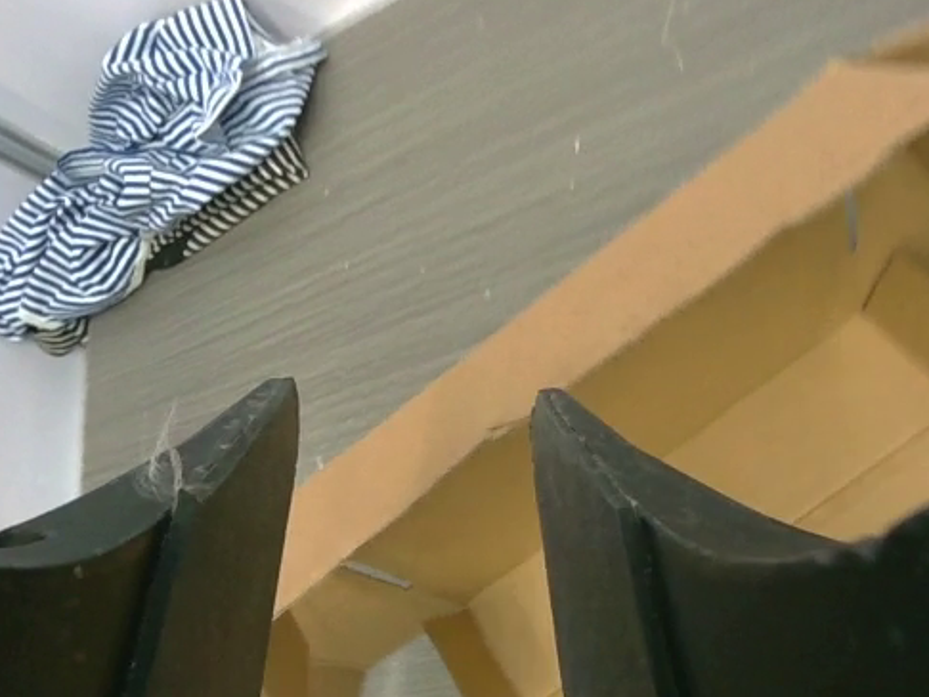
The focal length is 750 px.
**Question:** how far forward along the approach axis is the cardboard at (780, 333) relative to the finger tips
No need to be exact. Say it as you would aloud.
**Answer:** Twelve centimetres

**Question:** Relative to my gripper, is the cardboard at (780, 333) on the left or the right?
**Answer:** Right

